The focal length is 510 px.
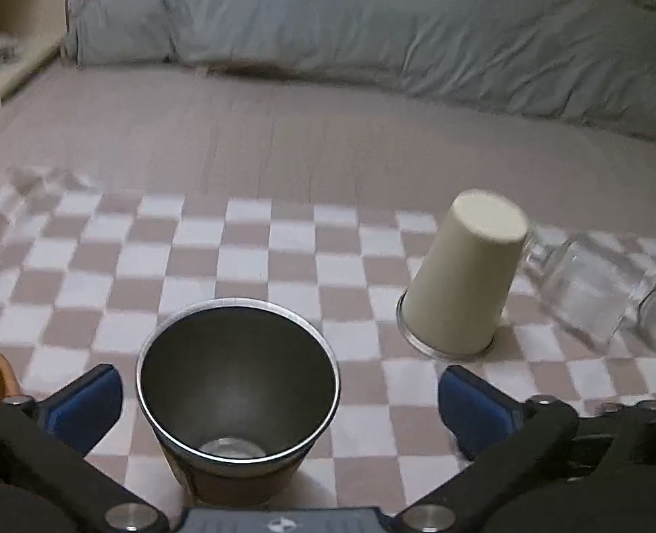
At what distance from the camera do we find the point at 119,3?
0.793m

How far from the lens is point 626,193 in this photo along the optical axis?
81.5cm

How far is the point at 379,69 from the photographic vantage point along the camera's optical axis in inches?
37.00

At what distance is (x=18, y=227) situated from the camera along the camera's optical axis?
39.9 cm

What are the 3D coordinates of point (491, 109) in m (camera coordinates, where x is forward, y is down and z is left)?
(0.998, -0.329, -0.353)

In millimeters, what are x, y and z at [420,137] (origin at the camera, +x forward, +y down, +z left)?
(832, -218, -161)

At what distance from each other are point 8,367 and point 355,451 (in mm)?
204

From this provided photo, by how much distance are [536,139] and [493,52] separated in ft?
0.725

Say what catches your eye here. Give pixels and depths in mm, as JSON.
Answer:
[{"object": "brown sleeve", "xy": [237, 384], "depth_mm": 234}, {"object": "checkered cloth", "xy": [160, 260], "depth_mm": 390}, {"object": "cream cup", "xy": [463, 276], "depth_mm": 330}]

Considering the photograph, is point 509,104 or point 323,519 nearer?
point 323,519

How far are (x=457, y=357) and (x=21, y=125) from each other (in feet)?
2.190

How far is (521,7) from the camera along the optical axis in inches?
39.97

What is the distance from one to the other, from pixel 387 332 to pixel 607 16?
1.206 meters

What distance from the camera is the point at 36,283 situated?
13.51 inches

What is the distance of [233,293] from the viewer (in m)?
0.377

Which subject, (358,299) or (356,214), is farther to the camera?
(356,214)

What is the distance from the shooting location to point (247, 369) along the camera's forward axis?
232mm

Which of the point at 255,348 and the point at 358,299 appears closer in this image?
the point at 255,348
